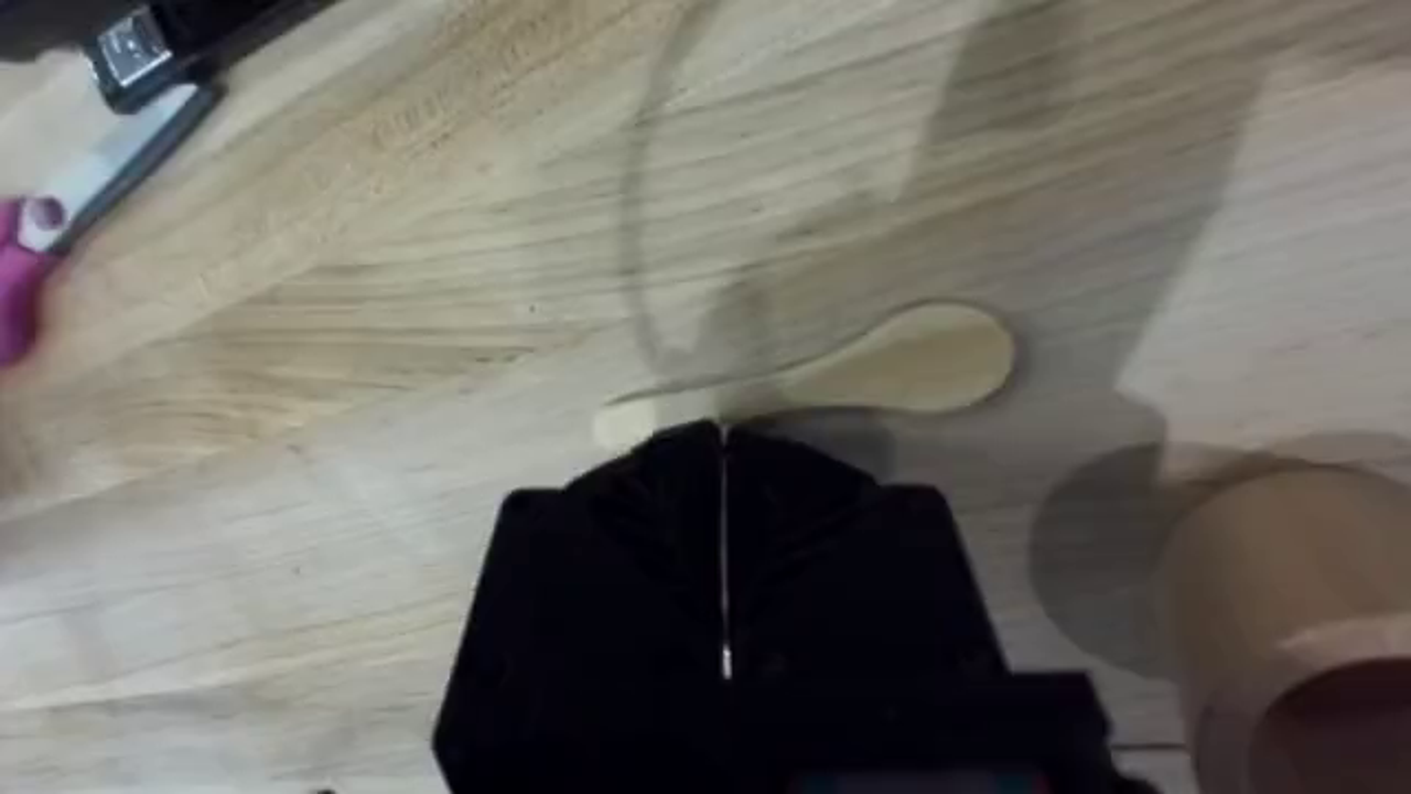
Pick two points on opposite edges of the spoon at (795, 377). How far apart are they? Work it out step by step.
Real size ≈ 10.9 cm
Opposite edges: (603, 405), (1016, 346)
Size in the image = sqrt((1016 - 603)^2 + (405 - 346)^2) = 417 px
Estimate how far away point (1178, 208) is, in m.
0.16
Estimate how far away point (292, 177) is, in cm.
24.3
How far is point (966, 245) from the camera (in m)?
0.18
